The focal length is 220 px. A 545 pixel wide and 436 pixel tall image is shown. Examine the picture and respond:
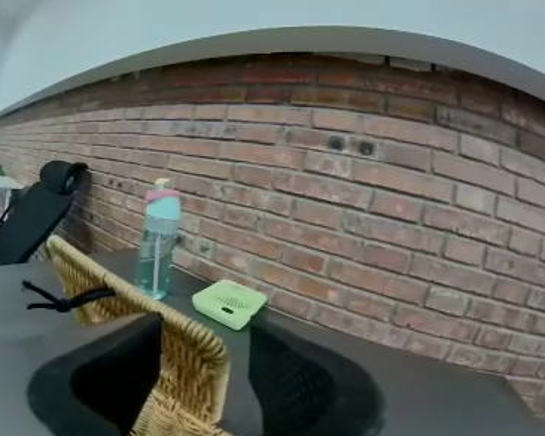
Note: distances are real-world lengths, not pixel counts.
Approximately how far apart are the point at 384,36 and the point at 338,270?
53.2 centimetres

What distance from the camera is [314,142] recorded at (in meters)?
0.561

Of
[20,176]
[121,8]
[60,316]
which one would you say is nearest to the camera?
[60,316]

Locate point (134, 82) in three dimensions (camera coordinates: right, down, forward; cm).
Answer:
(-53.7, -56.8, 71.5)

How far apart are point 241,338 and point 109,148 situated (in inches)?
34.99

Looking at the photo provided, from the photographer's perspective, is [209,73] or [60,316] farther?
[209,73]

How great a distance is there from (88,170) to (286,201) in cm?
91.4

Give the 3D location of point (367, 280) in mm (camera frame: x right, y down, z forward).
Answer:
(227, 146, 535)

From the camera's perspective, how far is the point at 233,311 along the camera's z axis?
455mm

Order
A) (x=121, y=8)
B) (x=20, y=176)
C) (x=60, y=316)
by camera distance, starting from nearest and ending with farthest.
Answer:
(x=60, y=316) < (x=121, y=8) < (x=20, y=176)

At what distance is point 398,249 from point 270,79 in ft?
1.783

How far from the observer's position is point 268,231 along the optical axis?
1.945ft

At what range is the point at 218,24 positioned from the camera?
0.469 meters

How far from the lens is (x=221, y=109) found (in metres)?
0.623

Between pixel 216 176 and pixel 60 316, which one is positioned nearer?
pixel 60 316

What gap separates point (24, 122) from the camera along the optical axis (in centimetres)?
110.3

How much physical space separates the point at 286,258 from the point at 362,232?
0.192 meters

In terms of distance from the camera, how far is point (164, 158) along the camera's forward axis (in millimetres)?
677

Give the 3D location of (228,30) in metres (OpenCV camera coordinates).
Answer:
(-0.084, -0.477, 0.463)

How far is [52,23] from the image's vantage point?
2.569 feet

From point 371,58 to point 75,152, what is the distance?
1.305 m

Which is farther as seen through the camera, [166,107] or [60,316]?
[166,107]

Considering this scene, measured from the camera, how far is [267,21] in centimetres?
43.8
